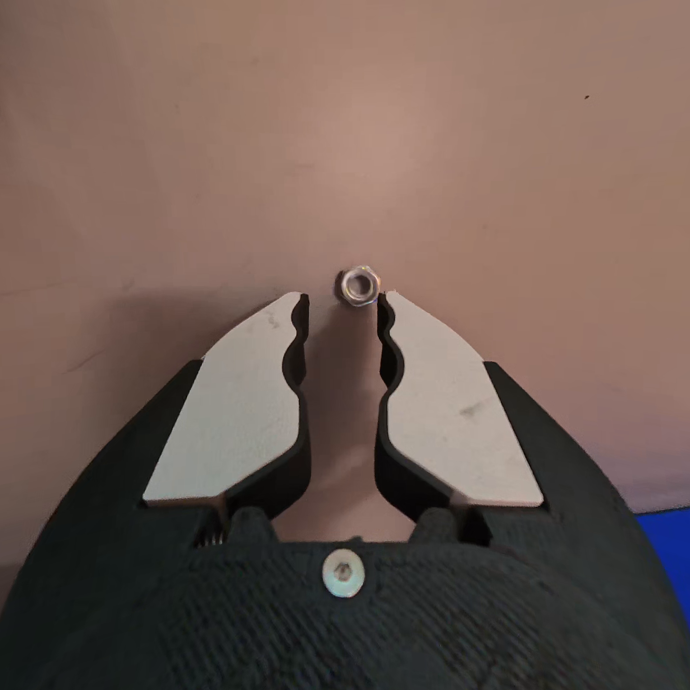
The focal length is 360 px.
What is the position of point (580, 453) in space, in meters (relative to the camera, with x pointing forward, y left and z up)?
(0.073, -0.046, -0.021)

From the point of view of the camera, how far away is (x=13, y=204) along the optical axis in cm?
13.0

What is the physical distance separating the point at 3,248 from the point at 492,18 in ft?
0.694

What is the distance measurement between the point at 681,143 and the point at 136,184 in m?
0.244

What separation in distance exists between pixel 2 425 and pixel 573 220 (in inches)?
10.44

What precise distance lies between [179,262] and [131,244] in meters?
0.019

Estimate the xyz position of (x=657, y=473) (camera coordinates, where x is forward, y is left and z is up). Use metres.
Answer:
(0.221, -0.183, -0.074)

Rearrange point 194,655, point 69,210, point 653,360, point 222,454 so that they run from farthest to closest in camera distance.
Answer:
point 653,360 → point 69,210 → point 222,454 → point 194,655

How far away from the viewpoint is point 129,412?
158mm

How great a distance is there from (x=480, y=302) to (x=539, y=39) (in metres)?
0.113

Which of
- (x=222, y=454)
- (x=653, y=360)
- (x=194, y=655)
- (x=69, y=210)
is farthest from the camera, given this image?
(x=653, y=360)

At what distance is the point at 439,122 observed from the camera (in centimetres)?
14.7

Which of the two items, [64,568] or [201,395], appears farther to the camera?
[201,395]

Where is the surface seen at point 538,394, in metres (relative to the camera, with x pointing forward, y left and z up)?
(0.192, -0.101, -0.025)

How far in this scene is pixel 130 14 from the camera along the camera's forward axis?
119 mm

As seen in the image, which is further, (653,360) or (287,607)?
(653,360)

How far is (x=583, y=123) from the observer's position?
0.157m

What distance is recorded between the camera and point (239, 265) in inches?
5.89

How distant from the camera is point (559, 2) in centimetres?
14.1

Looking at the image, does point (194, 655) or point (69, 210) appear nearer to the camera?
point (194, 655)

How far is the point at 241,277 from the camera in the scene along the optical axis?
0.151 m

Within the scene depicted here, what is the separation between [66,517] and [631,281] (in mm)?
234

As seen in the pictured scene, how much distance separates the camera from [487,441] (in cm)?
7.5
